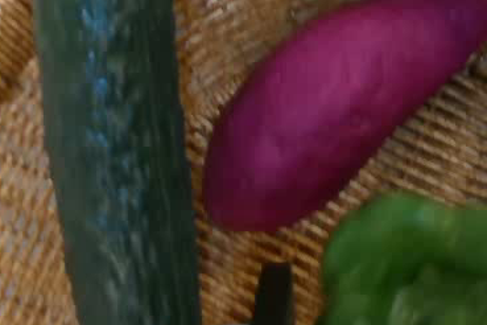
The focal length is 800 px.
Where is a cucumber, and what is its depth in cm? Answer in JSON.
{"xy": [107, 119], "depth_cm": 21.5}
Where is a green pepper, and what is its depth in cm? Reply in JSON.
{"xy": [450, 305], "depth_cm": 19.0}
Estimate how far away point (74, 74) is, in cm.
21.5
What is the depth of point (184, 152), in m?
0.237
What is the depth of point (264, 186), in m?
0.249
